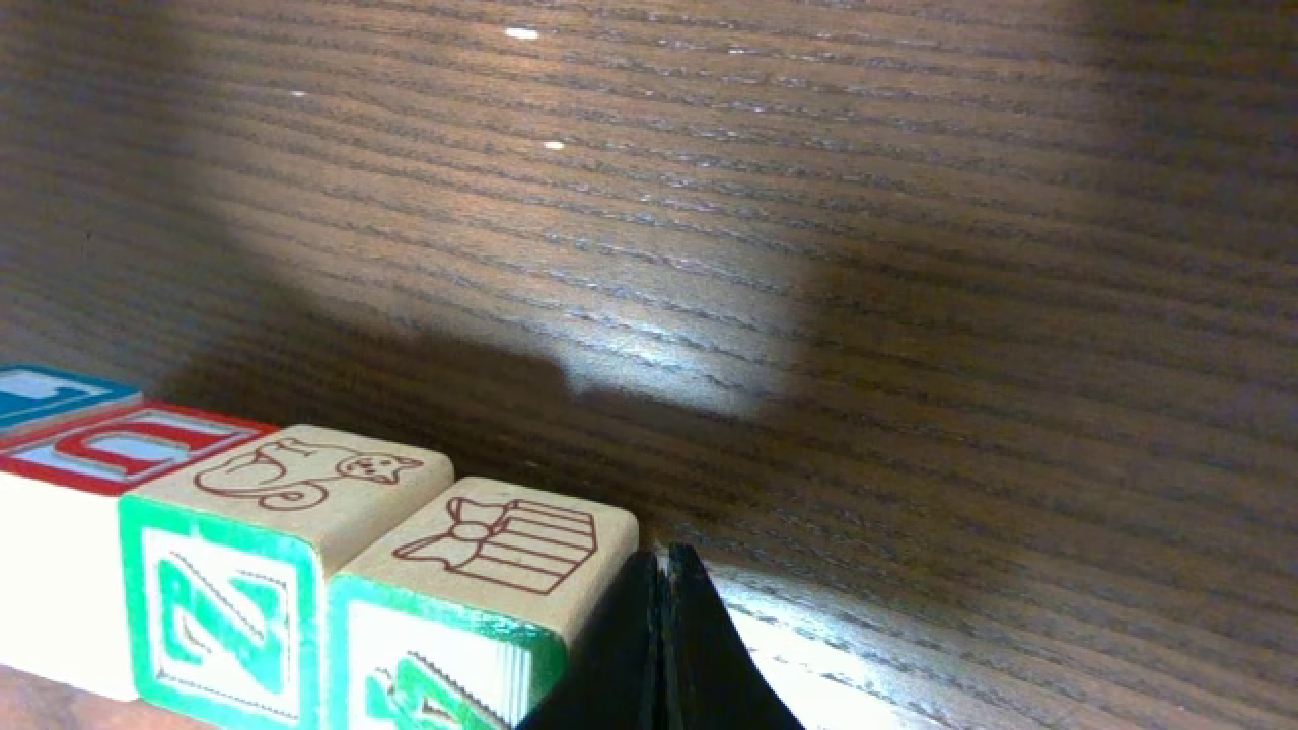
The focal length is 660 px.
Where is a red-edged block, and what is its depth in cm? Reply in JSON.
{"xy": [74, 465], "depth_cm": 9.2}
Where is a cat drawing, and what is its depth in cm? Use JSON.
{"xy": [276, 475], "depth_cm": 9.4}
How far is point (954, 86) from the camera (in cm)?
8.5
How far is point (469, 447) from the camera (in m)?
0.11
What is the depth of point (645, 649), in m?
0.07
